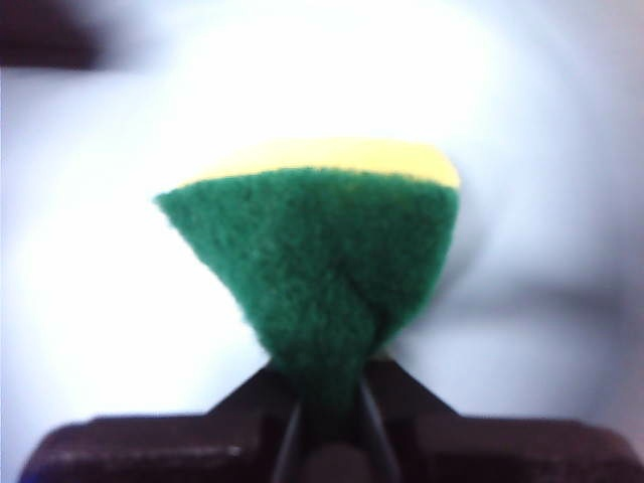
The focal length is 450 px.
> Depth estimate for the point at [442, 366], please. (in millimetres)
162
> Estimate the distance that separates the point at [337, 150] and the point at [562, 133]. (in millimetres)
82
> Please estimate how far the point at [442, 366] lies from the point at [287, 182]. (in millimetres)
99
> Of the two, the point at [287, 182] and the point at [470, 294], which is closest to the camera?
point at [287, 182]
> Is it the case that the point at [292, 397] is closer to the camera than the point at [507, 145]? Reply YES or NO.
YES
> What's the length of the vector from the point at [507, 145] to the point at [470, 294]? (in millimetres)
55
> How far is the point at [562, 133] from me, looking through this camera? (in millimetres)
163
